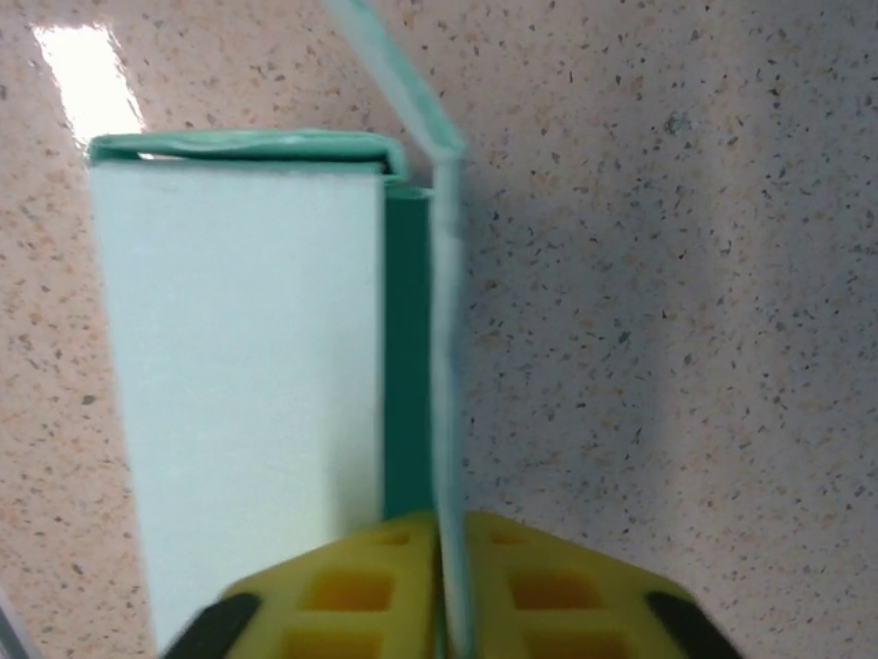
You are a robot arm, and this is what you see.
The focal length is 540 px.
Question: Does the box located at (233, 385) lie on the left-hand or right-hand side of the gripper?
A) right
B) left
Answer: B

